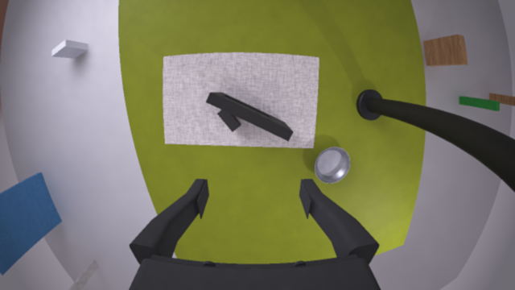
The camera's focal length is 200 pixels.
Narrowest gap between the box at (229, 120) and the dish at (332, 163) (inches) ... 8.9
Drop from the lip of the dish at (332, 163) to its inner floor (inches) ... 0.8
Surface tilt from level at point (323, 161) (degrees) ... 1
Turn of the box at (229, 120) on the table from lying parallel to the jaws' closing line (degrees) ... 51
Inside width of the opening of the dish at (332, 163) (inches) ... 4.3
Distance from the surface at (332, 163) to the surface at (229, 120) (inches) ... 12.7
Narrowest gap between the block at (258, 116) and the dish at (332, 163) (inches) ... 4.9
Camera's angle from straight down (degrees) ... 15
